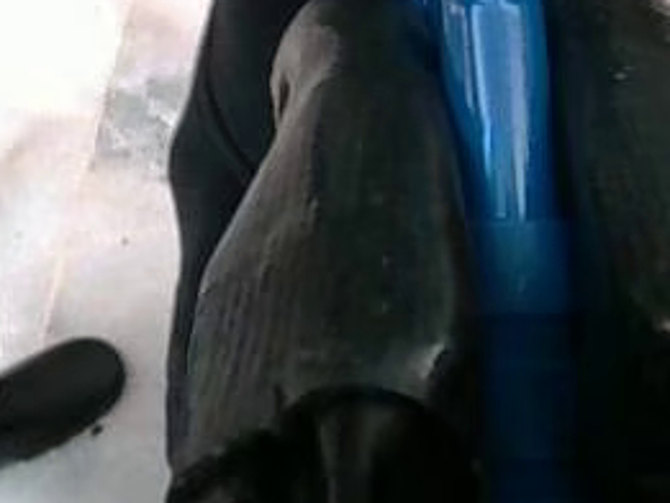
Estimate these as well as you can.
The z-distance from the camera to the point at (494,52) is 71 mm.
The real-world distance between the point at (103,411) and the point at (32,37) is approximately 351 mm.
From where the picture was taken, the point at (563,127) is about 70 mm away.
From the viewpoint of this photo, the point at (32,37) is 935 mm away.
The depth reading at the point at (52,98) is 916 mm.
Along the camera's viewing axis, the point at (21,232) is 874 mm out.
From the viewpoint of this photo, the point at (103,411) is 817 mm away.
